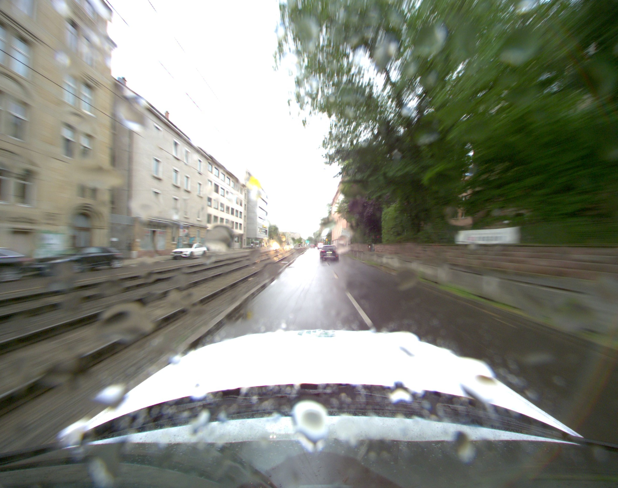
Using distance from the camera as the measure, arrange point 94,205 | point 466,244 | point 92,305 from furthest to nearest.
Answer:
point 94,205, point 466,244, point 92,305

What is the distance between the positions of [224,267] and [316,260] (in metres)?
8.93

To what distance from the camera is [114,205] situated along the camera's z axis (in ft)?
70.6

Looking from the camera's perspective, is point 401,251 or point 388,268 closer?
point 388,268

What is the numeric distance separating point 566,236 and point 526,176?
286 centimetres

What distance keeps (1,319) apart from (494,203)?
13638mm

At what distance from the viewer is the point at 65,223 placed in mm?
15335

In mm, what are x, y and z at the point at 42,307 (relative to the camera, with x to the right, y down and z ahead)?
(-5899, 1402, 5033)

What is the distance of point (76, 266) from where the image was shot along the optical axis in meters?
12.4

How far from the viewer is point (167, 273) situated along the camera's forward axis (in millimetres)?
11376

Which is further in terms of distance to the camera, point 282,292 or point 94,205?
point 94,205

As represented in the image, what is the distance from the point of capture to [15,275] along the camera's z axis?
9698 millimetres

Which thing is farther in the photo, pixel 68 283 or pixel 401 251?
pixel 401 251

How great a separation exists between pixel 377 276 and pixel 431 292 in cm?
356

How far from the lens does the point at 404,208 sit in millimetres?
17648

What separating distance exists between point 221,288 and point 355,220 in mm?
27880

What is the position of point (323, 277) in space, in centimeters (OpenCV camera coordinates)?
(47, 157, 1069)

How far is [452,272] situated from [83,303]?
397 inches

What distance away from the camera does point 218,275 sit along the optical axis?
34.7 feet

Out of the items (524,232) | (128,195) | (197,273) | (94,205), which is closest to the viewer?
(524,232)

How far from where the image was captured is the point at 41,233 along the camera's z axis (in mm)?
13971

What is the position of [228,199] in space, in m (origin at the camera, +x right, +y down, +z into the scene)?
(-18.36, -9.26, 49.94)

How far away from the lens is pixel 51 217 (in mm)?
14552
